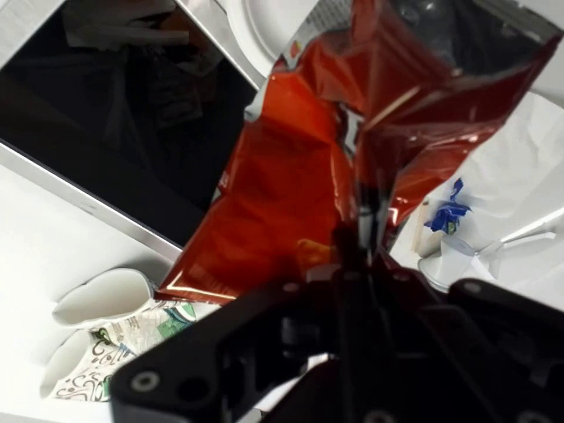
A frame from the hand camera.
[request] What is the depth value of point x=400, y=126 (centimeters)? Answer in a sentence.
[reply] The distance from the camera to point x=400, y=126 is 12.3 cm.
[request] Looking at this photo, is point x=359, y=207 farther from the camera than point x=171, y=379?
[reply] Yep
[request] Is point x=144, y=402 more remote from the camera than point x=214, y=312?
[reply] Nope
